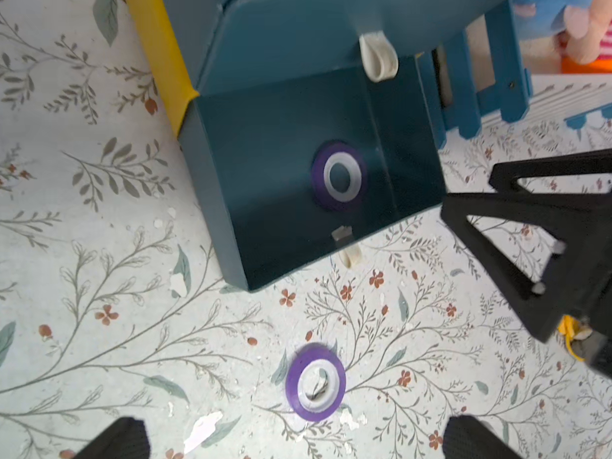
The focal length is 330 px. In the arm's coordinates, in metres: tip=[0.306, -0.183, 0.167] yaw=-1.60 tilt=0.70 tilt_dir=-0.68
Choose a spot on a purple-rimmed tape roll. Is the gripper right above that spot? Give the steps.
Purple-rimmed tape roll: at (315, 358)
Spot straight below the gripper: (202, 335)
Error right in the picture ≈ 0.089 m
Error up in the picture ≈ -0.024 m
Picture right, in the arm's axes = (cos(yaw), sin(yaw)) = (cos(-1.60), sin(-1.60)) = (-0.029, -1.000)
Picture up, in the arm's axes = (-sin(yaw), cos(yaw)) = (1.000, -0.029)
Move = error right × picture right + error up × picture up = 0.089 × (-0.029, -1.000) + (-0.024) × (1.000, -0.029) = (-0.027, -0.088) m
New position = tip + move = (0.306, -0.183) + (-0.027, -0.088) = (0.279, -0.271) m
Distance to move = √((-0.027)² + (-0.088)²) = 0.092 m
Lined up (within 0.02 m)? 0.092 ≥ 0.02, so no
